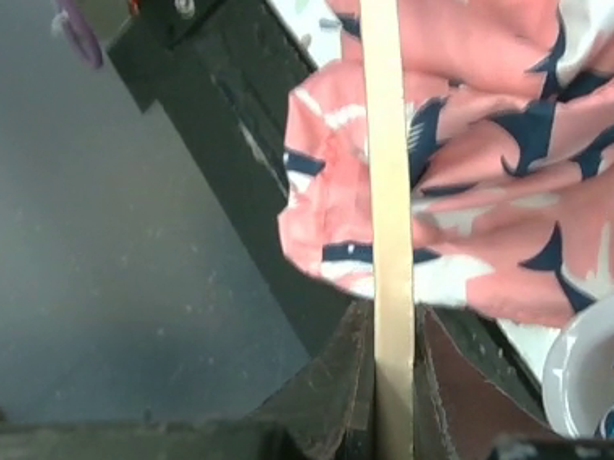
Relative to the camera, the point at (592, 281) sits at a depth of thirty-one centimetres.
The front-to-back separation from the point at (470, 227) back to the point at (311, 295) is nine centimetres.
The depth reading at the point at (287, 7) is forty-four centimetres.
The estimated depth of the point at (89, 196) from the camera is fifty-three centimetres.
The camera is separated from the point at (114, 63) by fifty-two centimetres.
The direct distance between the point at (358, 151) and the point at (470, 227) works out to seven centimetres.
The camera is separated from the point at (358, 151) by thirty-three centimetres.
